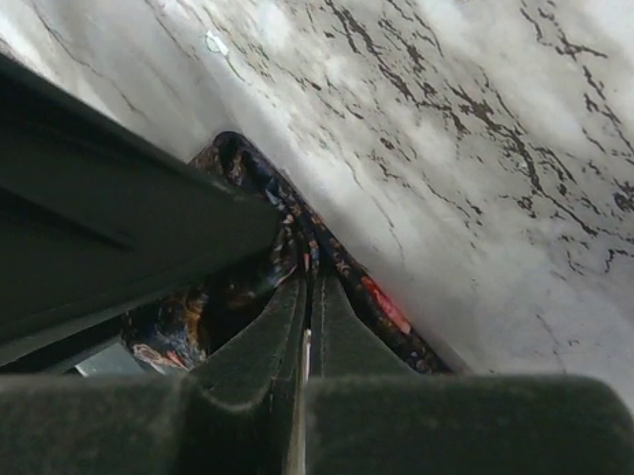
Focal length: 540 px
Question: Is the spot at pixel (121, 307) nearer the camera than the spot at pixel (363, 260), or is it the reverse?
Answer: Going with the spot at pixel (121, 307).

Question: Which is farther out, the spot at pixel (314, 21) or the spot at pixel (97, 216)?
Answer: I think the spot at pixel (97, 216).

Question: Let me know the depth of the spot at pixel (47, 258).
Answer: Looks like 117 millimeters.

Question: Work out how far the spot at pixel (93, 177) is from the camera's viewpoint.
Answer: 127 millimeters, roughly.

Question: Check: the spot at pixel (96, 158) nearer than 200 millimeters to camera? (yes/no)
Answer: Yes.

